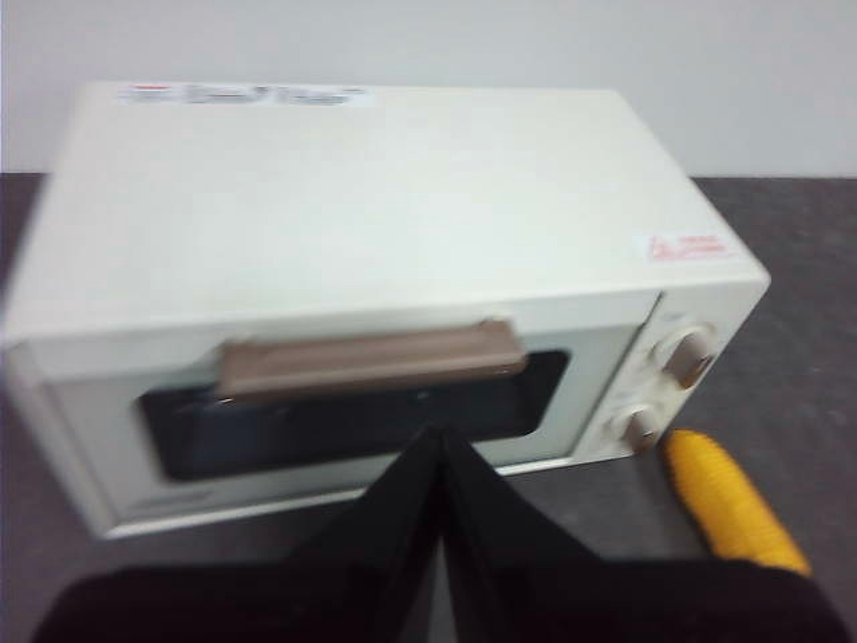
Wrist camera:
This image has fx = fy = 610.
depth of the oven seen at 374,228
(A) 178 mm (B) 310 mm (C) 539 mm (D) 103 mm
(B)
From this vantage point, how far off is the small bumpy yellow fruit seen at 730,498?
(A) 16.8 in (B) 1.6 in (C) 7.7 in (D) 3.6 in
(A)
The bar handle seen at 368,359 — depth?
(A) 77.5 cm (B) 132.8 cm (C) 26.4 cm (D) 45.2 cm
(C)
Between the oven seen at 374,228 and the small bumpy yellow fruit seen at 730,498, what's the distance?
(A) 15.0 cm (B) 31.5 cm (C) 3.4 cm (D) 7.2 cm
(B)
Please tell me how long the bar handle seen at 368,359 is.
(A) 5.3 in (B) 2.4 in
(A)
